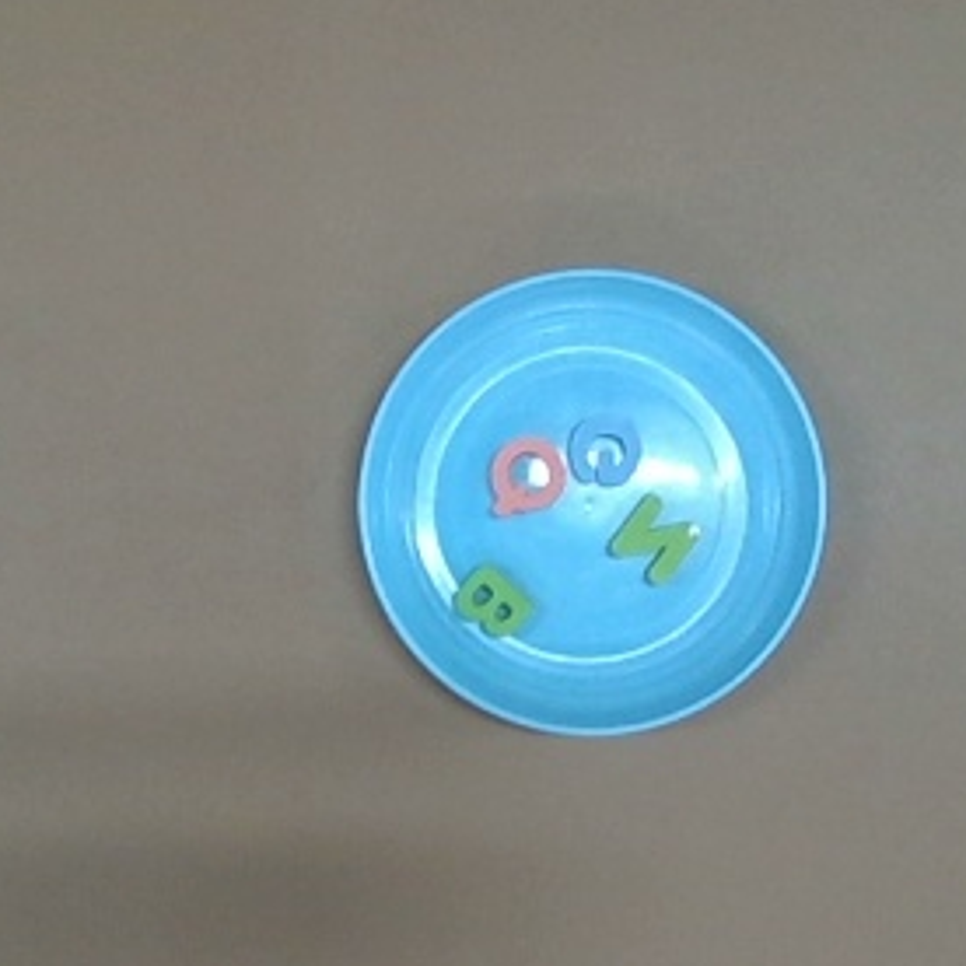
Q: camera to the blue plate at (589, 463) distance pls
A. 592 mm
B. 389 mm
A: A.
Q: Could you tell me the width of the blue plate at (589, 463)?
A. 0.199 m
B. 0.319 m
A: A.
